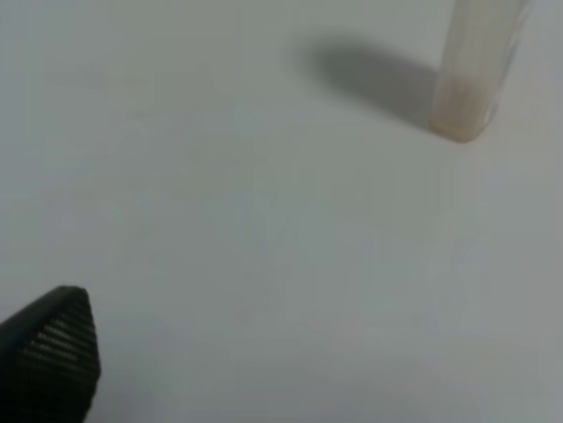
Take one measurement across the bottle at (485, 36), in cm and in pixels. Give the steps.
True span ≈ 3.9 cm
Opposite edges: (450, 24), (515, 47)
Apparent span = sqrt((515 - 450)^2 + (47 - 24)^2) = 69 px
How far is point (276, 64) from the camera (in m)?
0.451
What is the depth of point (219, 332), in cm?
31.6
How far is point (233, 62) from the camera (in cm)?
45.4
